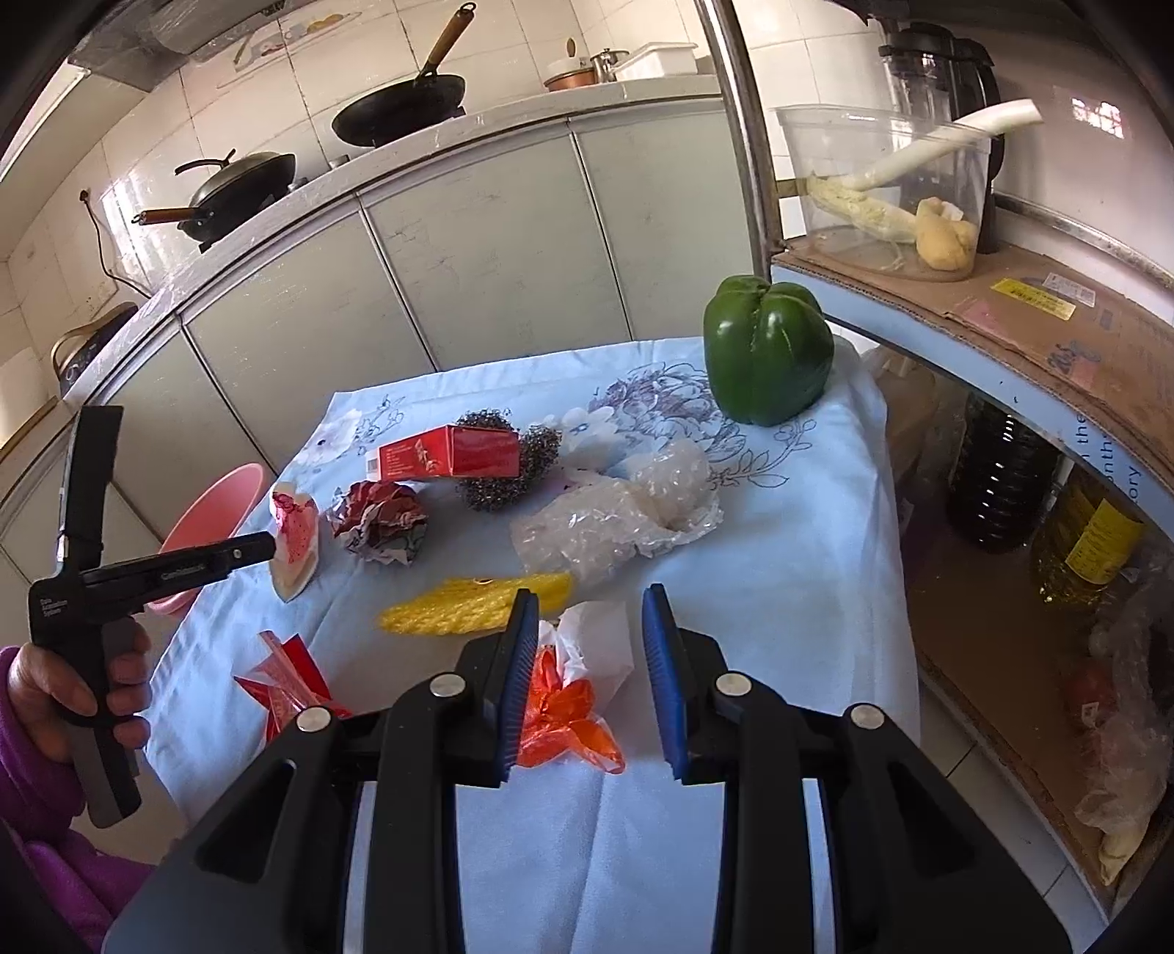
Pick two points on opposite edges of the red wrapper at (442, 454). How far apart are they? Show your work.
Physical span ≈ 2.4 cm
Edge pixels: (442, 427), (443, 476)
Span in the image = √((443 - 442)² + (476 - 427)²) = 49 px
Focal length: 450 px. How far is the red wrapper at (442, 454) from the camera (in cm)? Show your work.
Depth = focal length · physical span / span in the image = 450 · 2.4 / 49 = 22.0 cm
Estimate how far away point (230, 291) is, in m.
0.538
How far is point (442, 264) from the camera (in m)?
0.689
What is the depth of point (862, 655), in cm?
14.6
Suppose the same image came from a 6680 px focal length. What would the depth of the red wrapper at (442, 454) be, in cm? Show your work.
Depth = focal length · physical span / span in the image = 6680 · 2.4 / 49 = 327.2 cm
